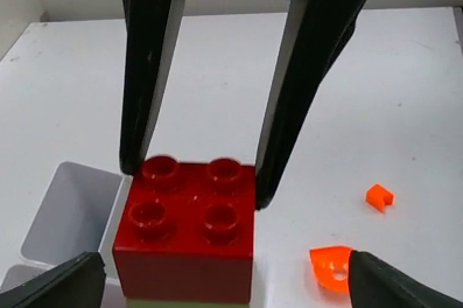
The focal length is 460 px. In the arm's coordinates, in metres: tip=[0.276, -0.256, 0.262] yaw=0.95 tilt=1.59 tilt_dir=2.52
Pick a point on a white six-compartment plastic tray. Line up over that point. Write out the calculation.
White six-compartment plastic tray: at (77, 217)
Going straight down, the gripper lands at: (222, 261)
Offset right in the image ≈ -0.158 m
Offset up in the image ≈ 0.162 m
Image right, in the arm's axes = (cos(yaw), sin(yaw)) = (cos(0.95), sin(0.95)) = (0.582, 0.813)
Image up, in the arm's axes = (-sin(yaw), cos(yaw)) = (-0.813, 0.582)
Move = offset right · image right + offset up · image up = -0.158 · (0.582, 0.813) + 0.162 · (-0.813, 0.582) = (-0.224, -0.034) m
New position = tip + move = (0.276, -0.256) + (-0.224, -0.034) = (0.052, -0.290) m
Distance to move = √((-0.224)² + (-0.034)²) = 0.227 m
Lined up before the move (within 0.02 m)? 0.227 ≥ 0.02, so no
